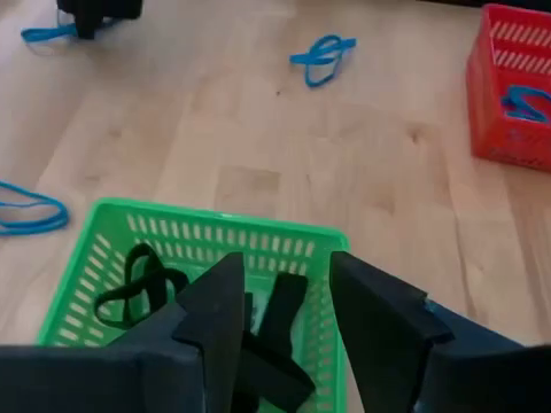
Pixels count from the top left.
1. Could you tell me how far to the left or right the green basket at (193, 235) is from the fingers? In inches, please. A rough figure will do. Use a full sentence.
The lateral shift required before the jaws line up with the green basket at (193, 235) is 2 in left.
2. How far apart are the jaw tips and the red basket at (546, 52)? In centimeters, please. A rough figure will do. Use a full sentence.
The red basket at (546, 52) sits 41 cm from the gripper's fingertips.
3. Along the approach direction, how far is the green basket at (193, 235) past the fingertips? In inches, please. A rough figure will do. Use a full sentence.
Along where the gripper points, the separation between its tips and the green basket at (193, 235) is 5 in.
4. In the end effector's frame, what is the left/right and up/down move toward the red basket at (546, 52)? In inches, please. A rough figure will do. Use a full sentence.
Aligning the claw with the red basket at (546, 52) in the tool frame takes 11 in right and 3 in up.
